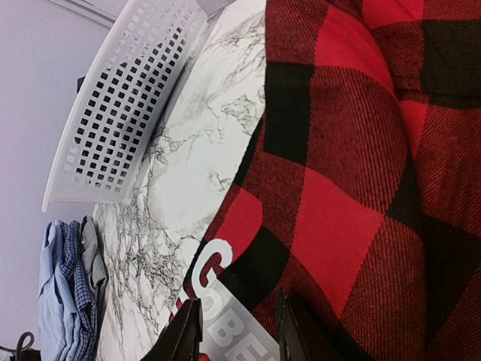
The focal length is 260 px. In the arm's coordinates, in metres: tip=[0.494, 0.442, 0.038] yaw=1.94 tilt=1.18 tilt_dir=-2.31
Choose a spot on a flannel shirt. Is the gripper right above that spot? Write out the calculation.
Flannel shirt: at (349, 210)
Where the gripper would land: (255, 309)
Offset right in the picture ≈ 0.050 m
Offset up in the picture ≈ 0.027 m
Picture right, in the arm's axes = (cos(yaw), sin(yaw)) = (cos(1.94), sin(1.94)) = (-0.361, 0.933)
Picture up, in the arm's axes = (-sin(yaw), cos(yaw)) = (-0.933, -0.361)
Move = offset right × picture right + offset up × picture up = 0.050 × (-0.361, 0.933) + 0.027 × (-0.933, -0.361) = (-0.043, 0.037) m
Goal = tip + move = (0.494, 0.442) + (-0.043, 0.037) = (0.451, 0.479) m
Length of the move = √((-0.043)² + 0.037²) = 0.057 m
Lined up (within 0.02 m)? 0.057 ≥ 0.02, so no
